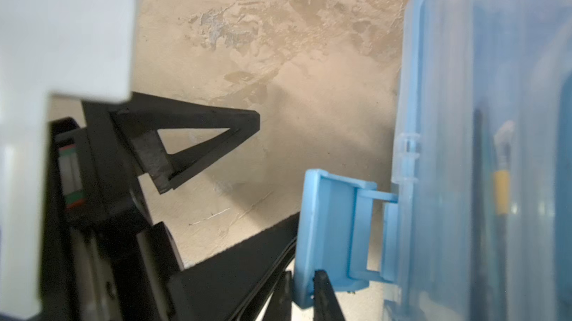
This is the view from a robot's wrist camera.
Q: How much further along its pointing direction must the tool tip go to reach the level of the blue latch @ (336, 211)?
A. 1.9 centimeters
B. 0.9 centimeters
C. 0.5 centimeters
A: A
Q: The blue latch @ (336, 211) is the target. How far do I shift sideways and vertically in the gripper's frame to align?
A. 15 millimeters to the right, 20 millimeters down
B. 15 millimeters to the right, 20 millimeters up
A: B
